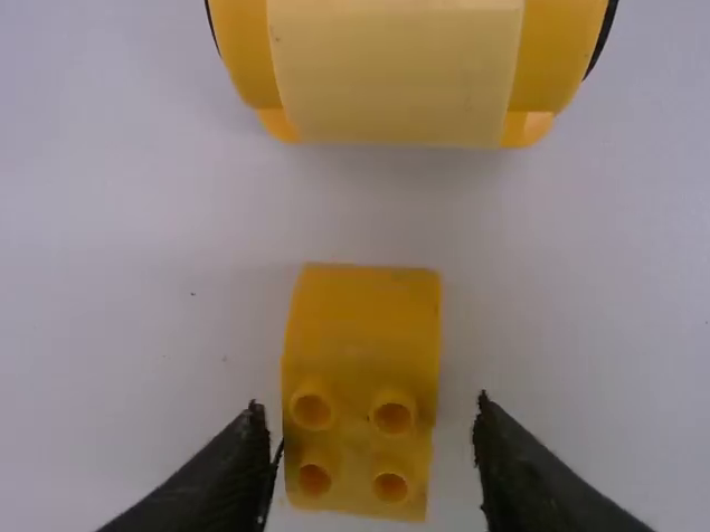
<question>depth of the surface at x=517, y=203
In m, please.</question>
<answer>0.094 metres</answer>
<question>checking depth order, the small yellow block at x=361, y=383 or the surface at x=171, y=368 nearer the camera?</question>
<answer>the small yellow block at x=361, y=383</answer>
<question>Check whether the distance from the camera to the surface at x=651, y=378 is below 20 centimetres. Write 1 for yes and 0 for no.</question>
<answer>1</answer>
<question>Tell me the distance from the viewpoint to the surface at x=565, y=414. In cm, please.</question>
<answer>10.5 centimetres</answer>
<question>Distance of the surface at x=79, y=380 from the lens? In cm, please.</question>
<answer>12.5 centimetres</answer>
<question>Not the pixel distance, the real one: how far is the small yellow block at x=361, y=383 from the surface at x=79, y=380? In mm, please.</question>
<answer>92 millimetres</answer>
